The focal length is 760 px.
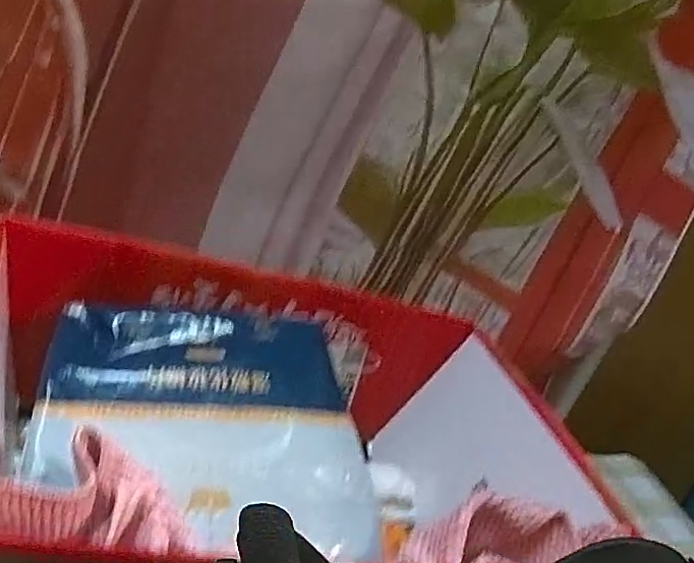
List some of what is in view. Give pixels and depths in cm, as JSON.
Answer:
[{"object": "open red box", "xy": [191, 280], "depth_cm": 40.4}, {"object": "blue-and-white soft pack", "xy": [191, 374], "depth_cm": 34.4}]

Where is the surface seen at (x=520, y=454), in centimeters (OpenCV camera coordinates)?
(9.7, 9.3, 40.5)

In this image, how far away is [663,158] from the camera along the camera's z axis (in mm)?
595

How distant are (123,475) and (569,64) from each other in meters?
0.448

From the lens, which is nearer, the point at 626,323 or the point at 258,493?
the point at 258,493

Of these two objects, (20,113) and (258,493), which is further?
(20,113)

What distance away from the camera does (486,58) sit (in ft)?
1.762

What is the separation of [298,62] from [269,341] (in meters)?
0.223

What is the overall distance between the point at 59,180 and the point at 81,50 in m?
0.093

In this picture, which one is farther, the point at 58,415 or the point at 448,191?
the point at 448,191

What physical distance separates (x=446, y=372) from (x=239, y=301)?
145mm

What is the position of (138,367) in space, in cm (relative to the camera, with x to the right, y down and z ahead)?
(-9.5, 3.8, 33.9)

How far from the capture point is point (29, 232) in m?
0.360

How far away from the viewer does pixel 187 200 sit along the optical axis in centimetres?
53.5

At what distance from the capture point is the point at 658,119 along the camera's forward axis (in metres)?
0.581

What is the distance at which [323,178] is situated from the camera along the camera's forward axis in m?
0.561

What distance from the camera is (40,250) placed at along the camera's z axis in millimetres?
366

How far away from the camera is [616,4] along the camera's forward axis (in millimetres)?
528
